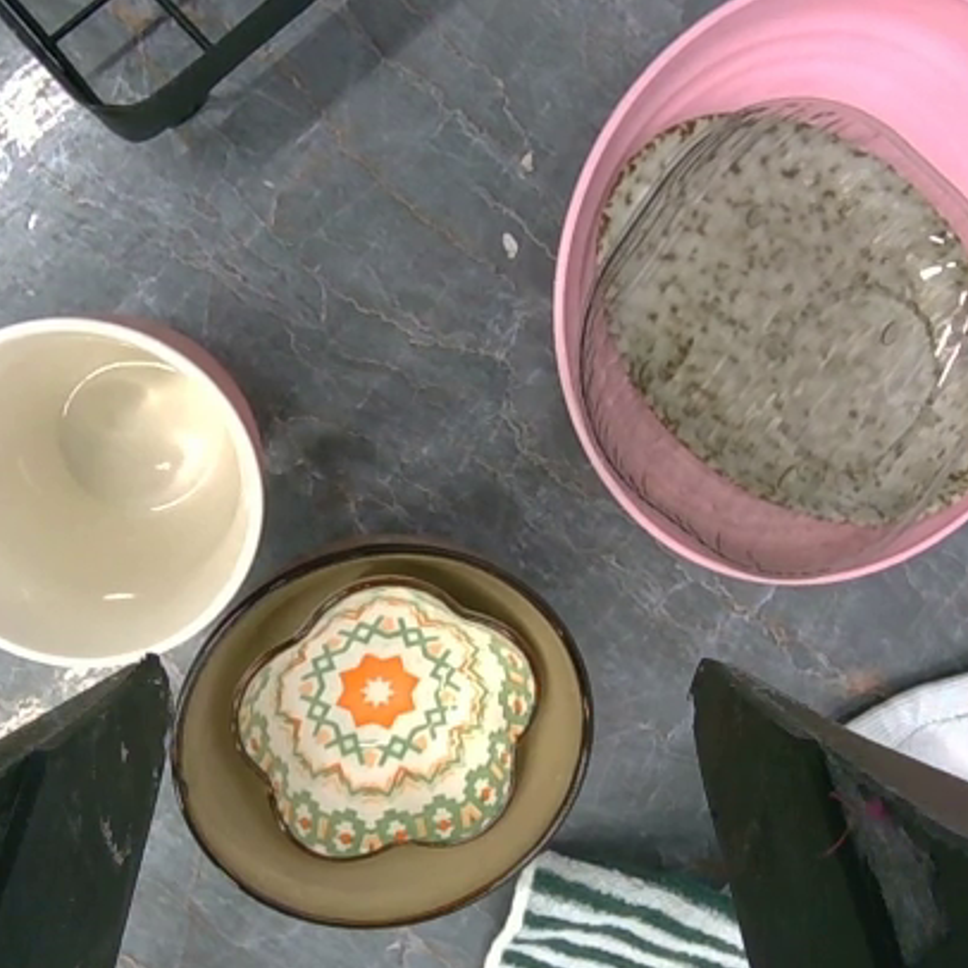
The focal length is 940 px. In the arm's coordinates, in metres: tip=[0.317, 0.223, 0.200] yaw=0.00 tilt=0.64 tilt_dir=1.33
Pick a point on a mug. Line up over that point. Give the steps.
Mug: pixel (77, 475)
Spot straight below the gripper: (339, 486)
Gap right in the image ≈ -0.086 m
Gap up in the image ≈ 0.008 m
Image right, in the arm's axes = (cos(yaw), sin(yaw)) = (cos(0.00), sin(0.00)) = (1.000, 0.000)
Image up, in the arm's axes = (-sin(yaw), cos(yaw)) = (0.000, 1.000)
Move = gap right × image right + gap up × image up = -0.086 × (1.000, 0.000) + 0.008 × (0.000, 1.000) = (-0.086, 0.008) m
Goal = tip + move = (0.317, 0.223) + (-0.086, 0.008) = (0.231, 0.231) m
Distance to move = √((-0.086)² + 0.008²) = 0.086 m
Already lined up (within 0.02 m)? 0.086 ≥ 0.02, so no
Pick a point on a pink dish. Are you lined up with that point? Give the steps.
Pink dish: pixel (919, 53)
Spot straight below the gripper: (339, 486)
Gap right in the image ≈ 0.192 m
Gap up in the image ≈ 0.142 m
Image right, in the arm's axes = (cos(yaw), sin(yaw)) = (cos(0.00), sin(0.00)) = (1.000, 0.000)
Image up, in the arm's axes = (-sin(yaw), cos(yaw)) = (0.000, 1.000)
Move = gap right × image right + gap up × image up = 0.192 × (1.000, 0.000) + 0.142 × (0.000, 1.000) = (0.192, 0.142) m
Goal = tip + move = (0.317, 0.223) + (0.192, 0.142) = (0.509, 0.365) m
Distance to move = √(0.192² + 0.142²) = 0.239 m
Lined up (within 0.02 m)? 0.239 ≥ 0.02, so no
